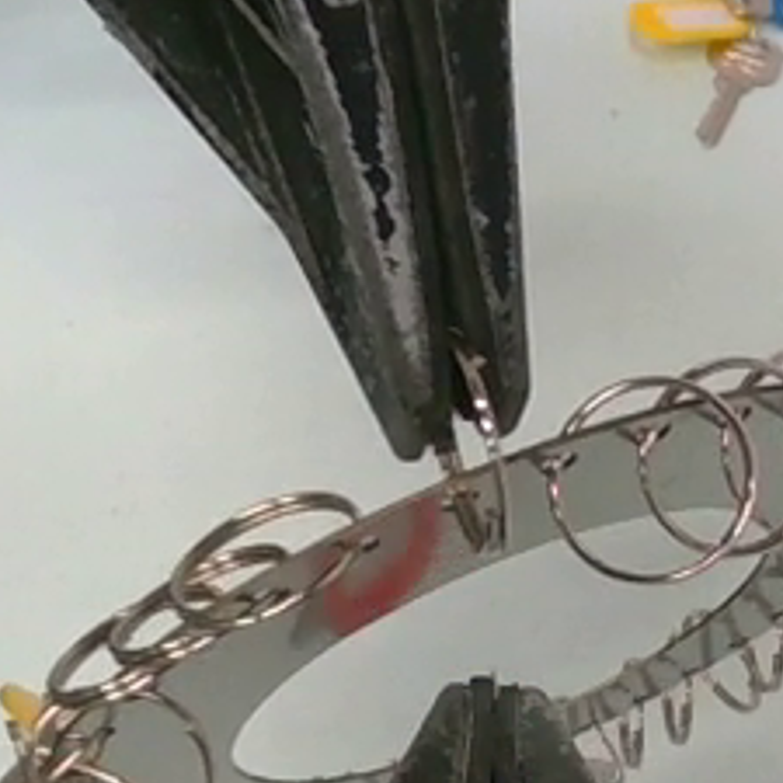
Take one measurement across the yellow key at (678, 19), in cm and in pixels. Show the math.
Real size: about 4.2 cm
Endpoints: (631, 19), (746, 19)
Apparent size = 746 - 631 = 115 px
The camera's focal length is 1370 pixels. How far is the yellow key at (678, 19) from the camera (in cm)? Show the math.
Depth = focal length * real size / apparent size = 1370 * 4.2 / 115 = 50.0 cm
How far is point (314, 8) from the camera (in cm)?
12.0
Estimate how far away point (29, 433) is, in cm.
39.8
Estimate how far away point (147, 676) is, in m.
0.184
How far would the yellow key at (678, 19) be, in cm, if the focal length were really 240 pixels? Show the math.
Depth = focal length * real size / apparent size = 240 * 4.2 / 115 = 8.8 cm
